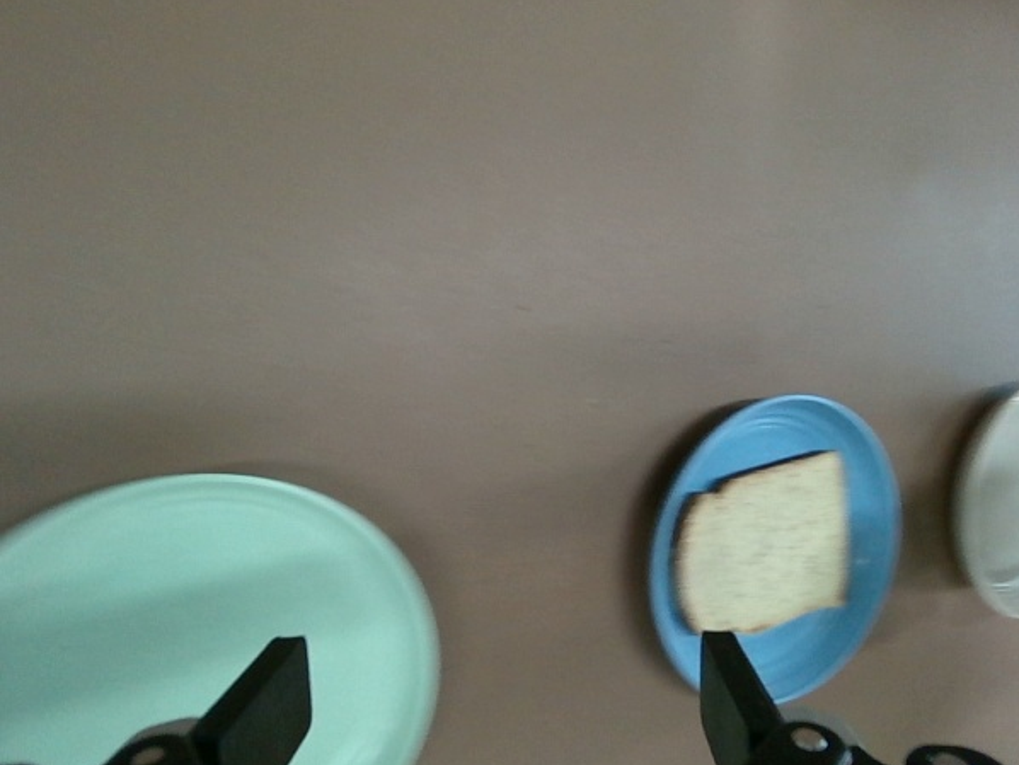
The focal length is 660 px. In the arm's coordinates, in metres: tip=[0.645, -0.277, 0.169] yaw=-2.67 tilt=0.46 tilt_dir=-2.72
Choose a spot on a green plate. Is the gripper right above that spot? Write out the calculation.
Green plate: at (145, 588)
Spot straight below the gripper: (368, 493)
Offset right in the picture ~ -0.097 m
Offset up in the picture ~ -0.028 m
Picture right, in the arm's axes = (cos(yaw), sin(yaw)) = (cos(-2.67), sin(-2.67)) = (-0.891, -0.454)
Picture up, in the arm's axes = (-sin(yaw), cos(yaw)) = (0.454, -0.891)
Move = offset right * picture right + offset up * picture up = -0.097 * (-0.891, -0.454) + (-0.028) * (0.454, -0.891) = (0.074, 0.069) m
New position = tip + move = (0.645, -0.277) + (0.074, 0.069) = (0.719, -0.208) m
Distance to move = sqrt(0.074**2 + 0.069**2) = 0.101 m
Lined up (within 0.02 m)? 0.101 >= 0.02, so no
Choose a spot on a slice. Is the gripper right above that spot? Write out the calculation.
Slice: at (762, 540)
Spot straight below the gripper: (368, 493)
Offset right in the picture ~ 0.240 m
Offset up in the picture ~ -0.060 m
Picture right, in the arm's axes = (cos(yaw), sin(yaw)) = (cos(-2.67), sin(-2.67)) = (-0.891, -0.454)
Picture up, in the arm's axes = (-sin(yaw), cos(yaw)) = (0.454, -0.891)
Move = offset right * picture right + offset up * picture up = 0.240 * (-0.891, -0.454) + (-0.060) * (0.454, -0.891) = (-0.241, -0.056) m
New position = tip + move = (0.645, -0.277) + (-0.241, -0.056) = (0.404, -0.333) m
Distance to move = sqrt((-0.241)**2 + (-0.056)**2) = 0.247 m
Lined up (within 0.02 m)? 0.247 >= 0.02, so no
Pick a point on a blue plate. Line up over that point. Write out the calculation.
Blue plate: at (796, 655)
Spot straight below the gripper: (368, 493)
Offset right in the picture ~ 0.271 m
Offset up in the picture ~ -0.144 m
Picture right, in the arm's axes = (cos(yaw), sin(yaw)) = (cos(-2.67), sin(-2.67)) = (-0.891, -0.454)
Picture up, in the arm's axes = (-sin(yaw), cos(yaw)) = (0.454, -0.891)
Move = offset right * picture right + offset up * picture up = 0.271 * (-0.891, -0.454) + (-0.144) * (0.454, -0.891) = (-0.307, 0.005) m
New position = tip + move = (0.645, -0.277) + (-0.307, 0.005) = (0.338, -0.272) m
Distance to move = sqrt((-0.307)**2 + 0.005**2) = 0.307 m
Lined up to begin with (within 0.02 m)? 0.307 >= 0.02, so no
